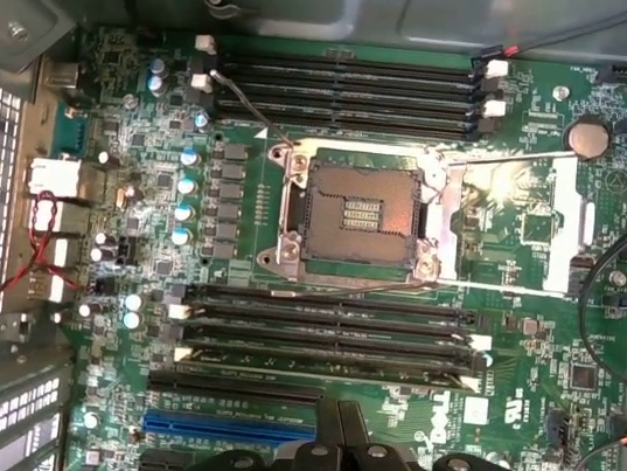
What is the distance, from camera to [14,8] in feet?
0.546

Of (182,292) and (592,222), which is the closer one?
(592,222)

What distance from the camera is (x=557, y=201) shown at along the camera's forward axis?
19.6 centimetres

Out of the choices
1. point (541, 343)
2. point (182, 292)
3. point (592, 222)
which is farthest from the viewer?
point (541, 343)

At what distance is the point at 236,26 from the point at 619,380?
10.58 inches

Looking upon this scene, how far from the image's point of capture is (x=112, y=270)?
23.9 centimetres

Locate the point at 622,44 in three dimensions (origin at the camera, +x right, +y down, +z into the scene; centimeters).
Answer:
(15.1, -9.3, 22.7)

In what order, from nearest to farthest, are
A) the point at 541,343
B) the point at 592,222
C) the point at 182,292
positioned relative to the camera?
the point at 592,222 → the point at 182,292 → the point at 541,343

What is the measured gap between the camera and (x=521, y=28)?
22.0 centimetres

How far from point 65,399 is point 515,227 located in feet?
0.820

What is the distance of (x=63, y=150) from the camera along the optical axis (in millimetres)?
233

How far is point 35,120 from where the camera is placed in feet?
0.707

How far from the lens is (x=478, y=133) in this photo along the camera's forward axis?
0.231 metres

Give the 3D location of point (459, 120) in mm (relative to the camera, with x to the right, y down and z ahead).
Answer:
(76, -60, 243)

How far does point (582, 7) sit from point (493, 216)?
0.330 feet

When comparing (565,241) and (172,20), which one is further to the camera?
(172,20)

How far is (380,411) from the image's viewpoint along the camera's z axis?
0.237 meters

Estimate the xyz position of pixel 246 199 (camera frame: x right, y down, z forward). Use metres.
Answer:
(-0.035, -0.019, 0.242)

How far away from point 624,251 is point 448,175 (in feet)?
0.320

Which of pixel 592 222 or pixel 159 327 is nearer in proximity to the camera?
pixel 592 222

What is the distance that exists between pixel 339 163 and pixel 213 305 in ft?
0.324

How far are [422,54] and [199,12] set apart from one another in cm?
11.8

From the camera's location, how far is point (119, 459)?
0.768ft
